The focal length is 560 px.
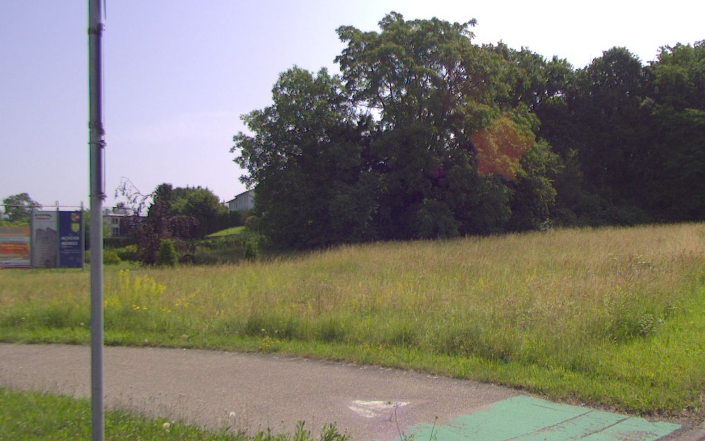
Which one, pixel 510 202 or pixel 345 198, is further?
pixel 510 202

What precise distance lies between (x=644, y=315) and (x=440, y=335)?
3.05 metres

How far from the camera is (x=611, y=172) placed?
7192cm

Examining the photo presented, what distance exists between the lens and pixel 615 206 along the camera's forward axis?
6182 cm

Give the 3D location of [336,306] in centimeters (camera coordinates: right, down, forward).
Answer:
(-27, 144, 978)

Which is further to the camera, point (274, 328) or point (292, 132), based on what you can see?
point (292, 132)

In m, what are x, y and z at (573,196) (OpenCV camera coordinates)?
(26.11, -2.82, 64.34)

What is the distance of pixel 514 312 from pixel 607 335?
5.58ft

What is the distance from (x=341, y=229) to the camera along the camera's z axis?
45454mm

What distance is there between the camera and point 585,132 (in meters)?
67.3

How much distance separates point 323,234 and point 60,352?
122 feet

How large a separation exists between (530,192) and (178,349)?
51.8 m

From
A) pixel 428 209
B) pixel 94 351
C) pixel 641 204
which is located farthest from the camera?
pixel 641 204

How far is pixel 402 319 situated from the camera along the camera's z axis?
27.9 feet

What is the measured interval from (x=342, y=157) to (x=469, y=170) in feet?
35.1

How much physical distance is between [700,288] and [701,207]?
6159 centimetres

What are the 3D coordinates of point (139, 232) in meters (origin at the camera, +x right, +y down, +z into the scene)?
(-14.45, 0.81, 40.02)

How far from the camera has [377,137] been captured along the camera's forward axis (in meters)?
46.3

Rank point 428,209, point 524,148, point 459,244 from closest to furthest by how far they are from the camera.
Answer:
point 459,244 < point 428,209 < point 524,148

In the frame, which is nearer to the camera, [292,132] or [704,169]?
[292,132]

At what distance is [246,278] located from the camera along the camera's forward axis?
16.5 metres

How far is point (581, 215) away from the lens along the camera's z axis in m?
62.6

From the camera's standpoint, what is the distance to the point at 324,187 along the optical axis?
47463mm
